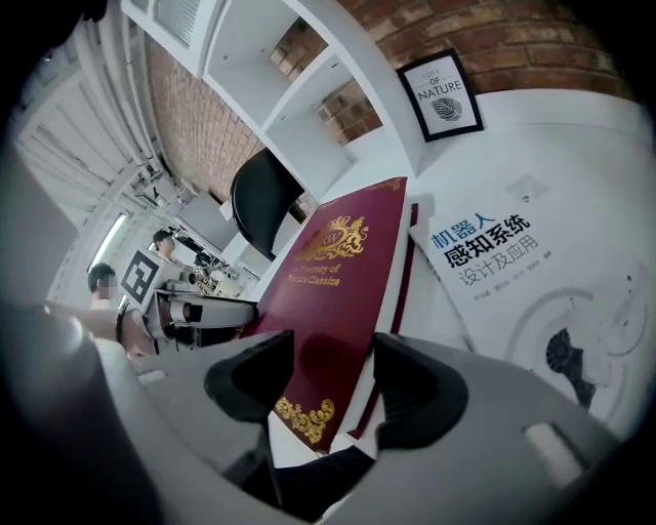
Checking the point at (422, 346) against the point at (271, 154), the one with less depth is the point at (422, 346).
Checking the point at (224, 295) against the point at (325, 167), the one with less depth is the point at (325, 167).
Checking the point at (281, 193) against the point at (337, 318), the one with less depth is the point at (337, 318).
